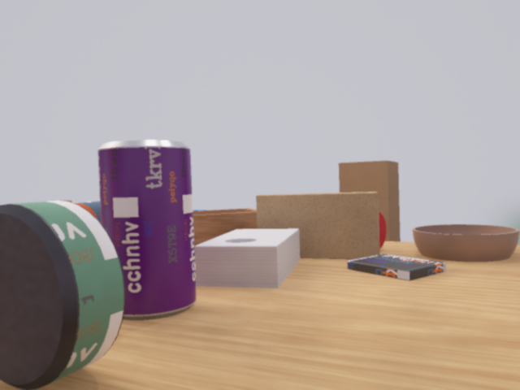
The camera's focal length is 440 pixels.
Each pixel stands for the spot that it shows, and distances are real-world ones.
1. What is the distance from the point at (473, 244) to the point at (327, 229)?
15.2 cm
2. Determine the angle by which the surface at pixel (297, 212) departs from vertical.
0°
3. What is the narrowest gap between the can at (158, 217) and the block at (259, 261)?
3.7 cm
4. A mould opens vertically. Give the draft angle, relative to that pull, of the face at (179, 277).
0°
